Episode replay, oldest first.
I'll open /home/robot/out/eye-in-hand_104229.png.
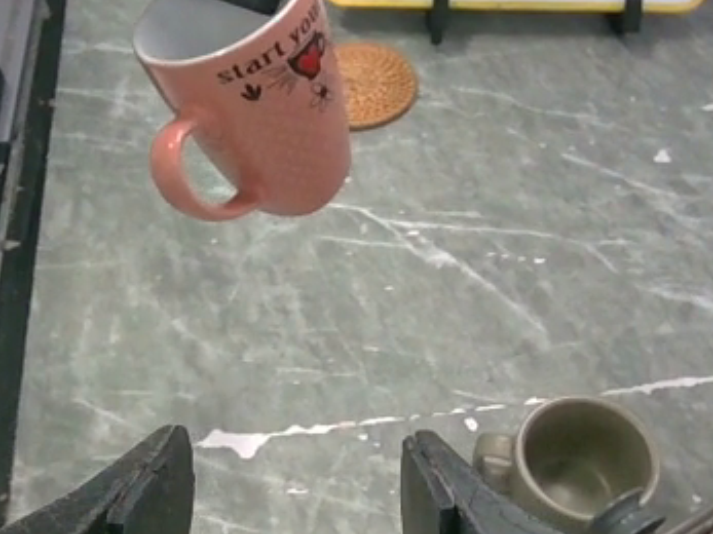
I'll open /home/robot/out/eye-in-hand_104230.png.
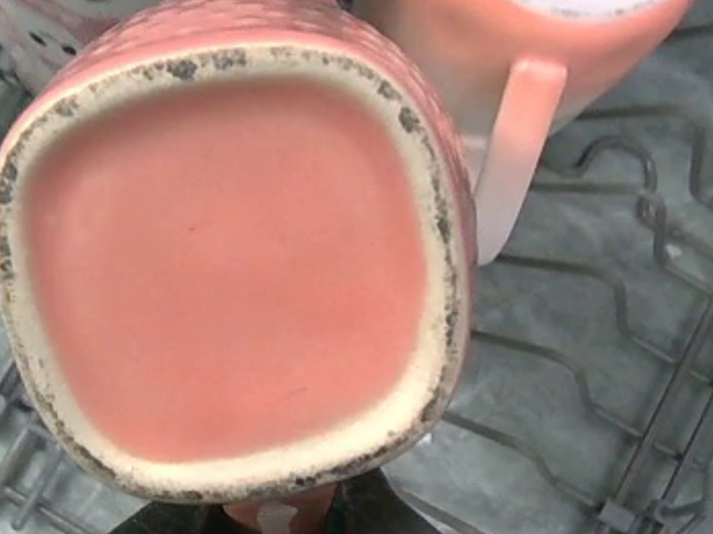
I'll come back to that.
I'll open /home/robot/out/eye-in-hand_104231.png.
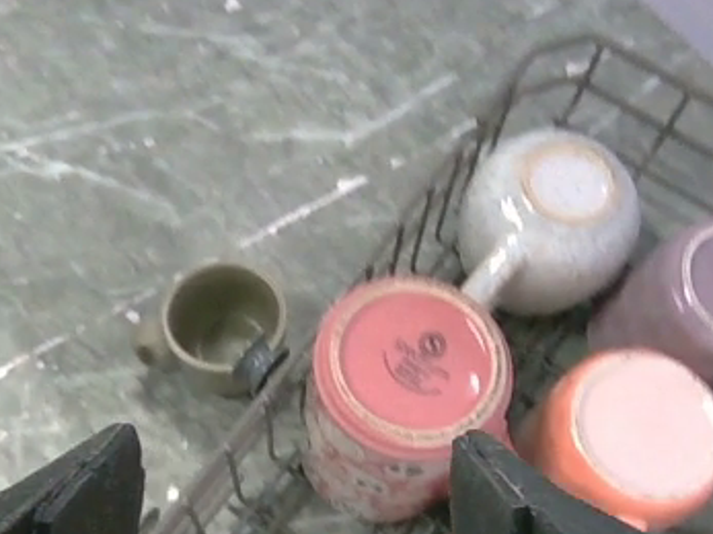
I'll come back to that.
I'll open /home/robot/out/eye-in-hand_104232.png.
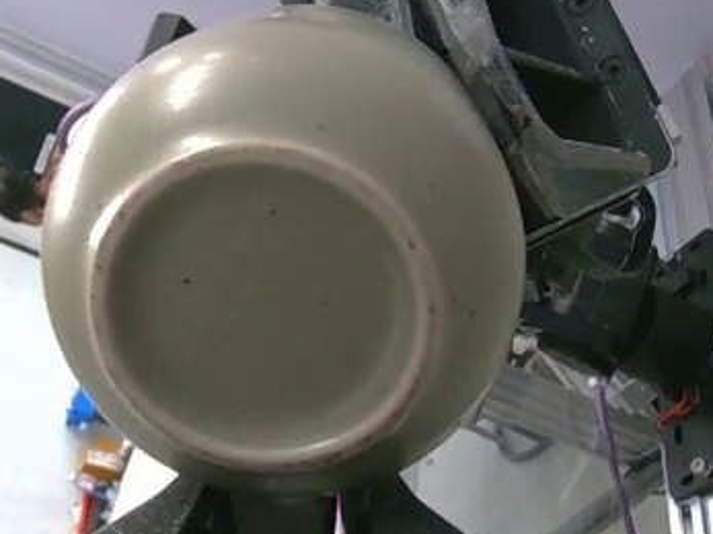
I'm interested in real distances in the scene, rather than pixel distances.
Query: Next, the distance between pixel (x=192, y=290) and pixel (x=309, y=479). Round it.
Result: 3 centimeters.
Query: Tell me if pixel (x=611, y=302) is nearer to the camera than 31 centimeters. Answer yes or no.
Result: No.
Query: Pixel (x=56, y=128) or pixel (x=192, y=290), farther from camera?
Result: Pixel (x=56, y=128).
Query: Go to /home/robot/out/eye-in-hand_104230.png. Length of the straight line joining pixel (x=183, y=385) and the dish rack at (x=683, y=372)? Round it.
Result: 25 centimeters.
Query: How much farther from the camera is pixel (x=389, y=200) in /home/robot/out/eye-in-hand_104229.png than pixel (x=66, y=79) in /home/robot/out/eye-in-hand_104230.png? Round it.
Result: 48 centimeters.
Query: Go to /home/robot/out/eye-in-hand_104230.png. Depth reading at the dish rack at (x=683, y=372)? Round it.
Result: 29 centimeters.
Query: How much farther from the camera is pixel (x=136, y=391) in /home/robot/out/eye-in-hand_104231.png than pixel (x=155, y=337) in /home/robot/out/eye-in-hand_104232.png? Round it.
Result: 37 centimeters.
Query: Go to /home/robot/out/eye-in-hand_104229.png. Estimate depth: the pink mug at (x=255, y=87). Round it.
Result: 28 centimeters.
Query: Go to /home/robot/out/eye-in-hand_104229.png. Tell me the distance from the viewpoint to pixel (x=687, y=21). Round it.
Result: 68 centimeters.
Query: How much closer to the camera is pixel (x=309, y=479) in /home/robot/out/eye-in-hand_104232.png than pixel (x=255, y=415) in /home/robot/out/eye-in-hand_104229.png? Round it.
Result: 35 centimeters.
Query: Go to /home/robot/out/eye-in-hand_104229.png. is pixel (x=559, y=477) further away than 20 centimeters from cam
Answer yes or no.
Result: Yes.
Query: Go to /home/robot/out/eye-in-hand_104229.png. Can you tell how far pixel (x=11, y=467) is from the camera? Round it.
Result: 43 centimeters.
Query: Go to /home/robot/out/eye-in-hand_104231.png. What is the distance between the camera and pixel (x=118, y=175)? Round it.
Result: 53 centimeters.
